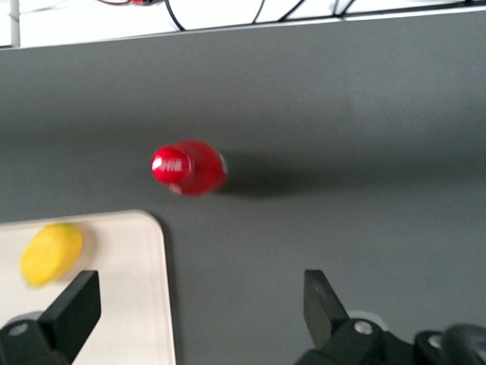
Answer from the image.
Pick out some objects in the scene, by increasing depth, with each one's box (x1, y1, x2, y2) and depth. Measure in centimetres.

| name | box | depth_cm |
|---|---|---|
| red bottle | [151, 140, 227, 196] | 25.7 |
| yellow lemon | [20, 223, 83, 286] | 38.2 |

